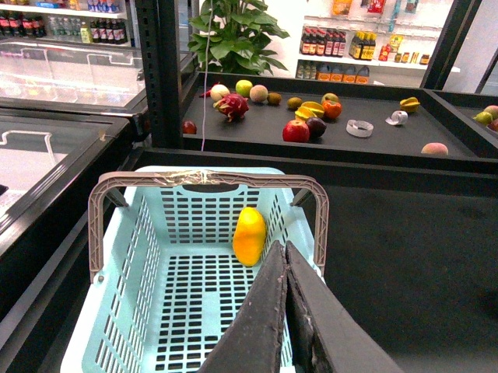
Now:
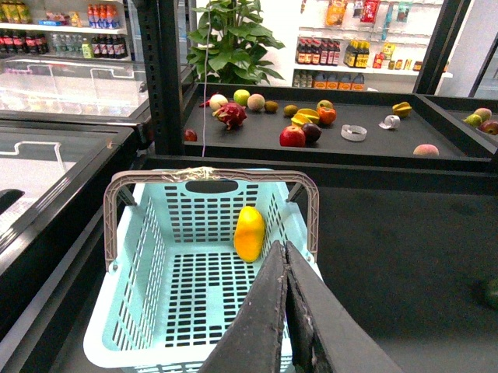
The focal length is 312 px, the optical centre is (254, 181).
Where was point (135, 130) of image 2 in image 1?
[130, 122]
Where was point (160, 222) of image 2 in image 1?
[155, 222]
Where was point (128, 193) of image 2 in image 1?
[117, 195]
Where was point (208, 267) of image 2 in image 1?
[204, 271]
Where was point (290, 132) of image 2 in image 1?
[294, 126]
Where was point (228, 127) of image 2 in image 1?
[229, 120]
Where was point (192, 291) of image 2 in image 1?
[187, 296]
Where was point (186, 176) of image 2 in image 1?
[181, 180]
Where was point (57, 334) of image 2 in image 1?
[39, 345]
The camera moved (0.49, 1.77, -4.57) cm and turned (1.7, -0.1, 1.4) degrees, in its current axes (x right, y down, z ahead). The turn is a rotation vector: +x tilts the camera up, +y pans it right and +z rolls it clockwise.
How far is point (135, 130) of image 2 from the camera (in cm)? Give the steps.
Match in image 1: (130, 122)
Lens distortion: small
Without the rotation = (130, 122) rotated by (-1.7, 0.1, -1.4) degrees = (130, 135)
Disparity in x = 130 − 135 = -5 px, too small to triangulate
Estimated depth ≈ 92.1 cm
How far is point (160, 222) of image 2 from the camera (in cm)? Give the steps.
Match in image 1: (155, 222)
Lens distortion: small
Without the rotation = (155, 222) rotated by (-1.7, 0.1, -1.4) degrees = (156, 234)
Disparity in y = 234 − 222 = 12 px
Pixels from centre = 234 − 181 = 53 px
Depth = (focal length × move down − pixels from centre × move ahead) / disparity = (312 × 1.77 − 53 × (-4.57)) / 12 = (552.24 − (-242.21)) / 12 = 794.45 / 12 = 66.2 cm
